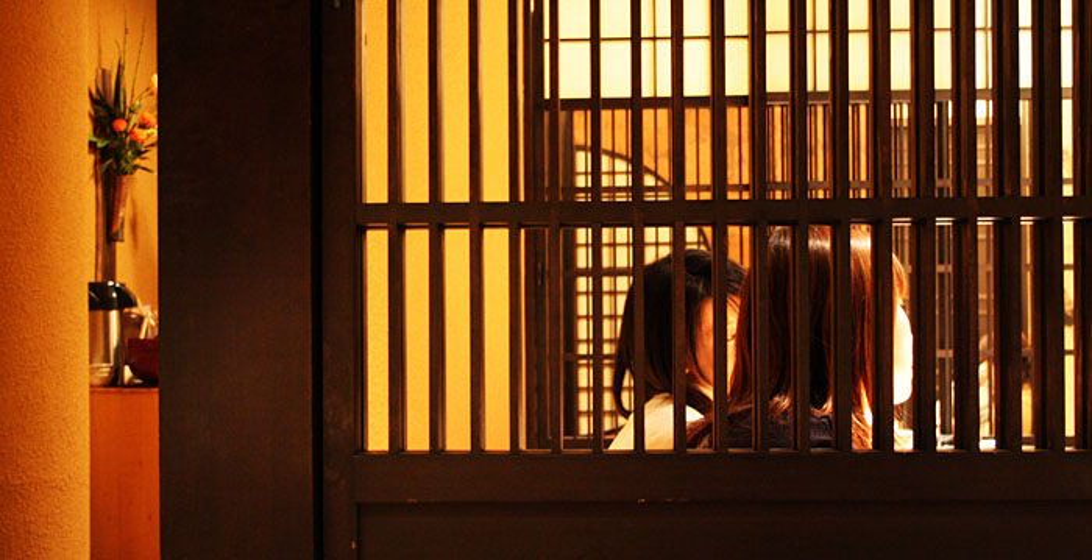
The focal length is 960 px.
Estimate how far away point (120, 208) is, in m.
3.68
